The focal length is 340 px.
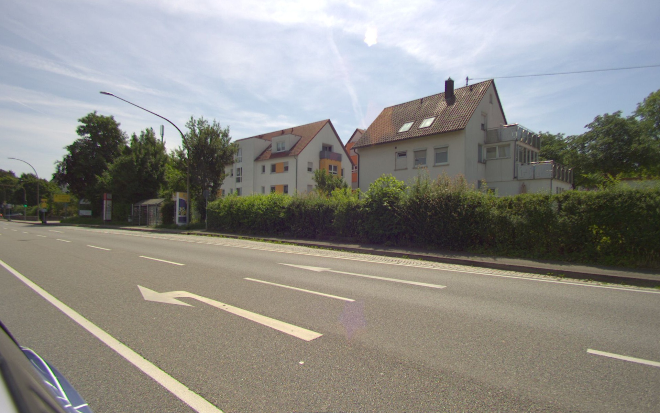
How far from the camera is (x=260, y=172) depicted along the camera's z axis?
46501 millimetres

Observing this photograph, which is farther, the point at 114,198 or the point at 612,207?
the point at 114,198

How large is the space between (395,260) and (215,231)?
17.8m

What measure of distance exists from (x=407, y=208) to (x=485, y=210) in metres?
2.76

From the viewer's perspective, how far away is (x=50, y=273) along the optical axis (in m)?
8.43

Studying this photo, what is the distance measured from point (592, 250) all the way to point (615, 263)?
59 centimetres

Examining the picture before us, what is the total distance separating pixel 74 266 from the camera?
9579mm

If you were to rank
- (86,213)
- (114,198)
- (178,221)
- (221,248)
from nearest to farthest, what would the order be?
(221,248) → (178,221) → (114,198) → (86,213)

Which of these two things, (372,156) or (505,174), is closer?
(505,174)

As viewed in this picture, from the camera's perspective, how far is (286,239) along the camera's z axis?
17341 mm

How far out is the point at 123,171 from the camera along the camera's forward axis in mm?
36655

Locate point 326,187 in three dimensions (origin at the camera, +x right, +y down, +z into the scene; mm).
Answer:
(123, -1485, 29981)

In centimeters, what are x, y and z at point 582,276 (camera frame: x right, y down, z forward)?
(547, 148, 729)

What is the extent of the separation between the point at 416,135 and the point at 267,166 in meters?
23.2

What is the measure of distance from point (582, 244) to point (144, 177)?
126 ft

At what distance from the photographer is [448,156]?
26.0m

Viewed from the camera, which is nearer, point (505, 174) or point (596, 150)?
point (505, 174)

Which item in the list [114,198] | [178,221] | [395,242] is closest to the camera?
[395,242]

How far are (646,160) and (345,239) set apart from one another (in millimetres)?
34540

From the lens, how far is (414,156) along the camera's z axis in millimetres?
28207

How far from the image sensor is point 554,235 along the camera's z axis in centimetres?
910

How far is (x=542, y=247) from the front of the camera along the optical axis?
925 centimetres

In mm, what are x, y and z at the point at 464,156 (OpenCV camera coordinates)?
(10241, -3471, 25117)
